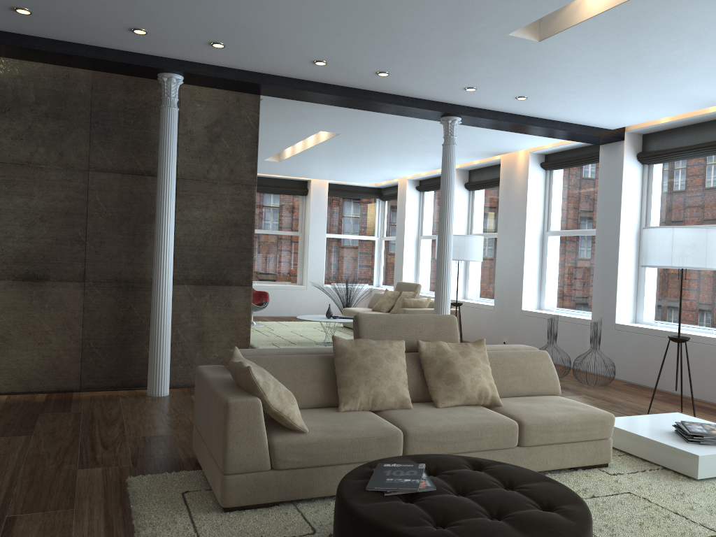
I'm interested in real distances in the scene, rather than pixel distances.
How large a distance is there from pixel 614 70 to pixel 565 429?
3118 millimetres

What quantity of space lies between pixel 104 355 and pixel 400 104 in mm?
3747

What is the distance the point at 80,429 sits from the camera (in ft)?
14.6

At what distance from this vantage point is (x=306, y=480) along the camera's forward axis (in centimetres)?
324

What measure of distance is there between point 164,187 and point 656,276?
5674 millimetres

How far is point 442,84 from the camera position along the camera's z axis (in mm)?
5868

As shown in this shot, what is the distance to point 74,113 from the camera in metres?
5.53

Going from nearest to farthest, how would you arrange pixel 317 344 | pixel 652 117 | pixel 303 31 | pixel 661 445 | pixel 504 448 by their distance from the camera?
pixel 504 448 → pixel 661 445 → pixel 303 31 → pixel 652 117 → pixel 317 344

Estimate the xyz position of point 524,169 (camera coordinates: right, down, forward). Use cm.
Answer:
(248, -147, 923)

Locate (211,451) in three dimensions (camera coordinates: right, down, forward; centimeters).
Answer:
(-79, 99, 335)

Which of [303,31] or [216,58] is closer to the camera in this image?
[303,31]

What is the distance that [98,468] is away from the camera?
3.69 meters

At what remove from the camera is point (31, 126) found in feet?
17.7

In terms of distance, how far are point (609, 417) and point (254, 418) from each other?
7.74 ft

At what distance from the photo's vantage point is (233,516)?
3058 mm

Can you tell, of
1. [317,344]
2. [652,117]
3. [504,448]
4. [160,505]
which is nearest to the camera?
[160,505]

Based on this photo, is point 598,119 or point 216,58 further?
point 598,119

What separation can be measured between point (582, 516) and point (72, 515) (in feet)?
7.76

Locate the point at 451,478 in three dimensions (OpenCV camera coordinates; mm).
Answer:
(416, 936, 2761)

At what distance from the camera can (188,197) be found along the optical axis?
5933 millimetres

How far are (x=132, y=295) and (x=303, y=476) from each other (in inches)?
127

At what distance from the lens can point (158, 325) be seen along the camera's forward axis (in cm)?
557

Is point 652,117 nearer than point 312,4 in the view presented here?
No
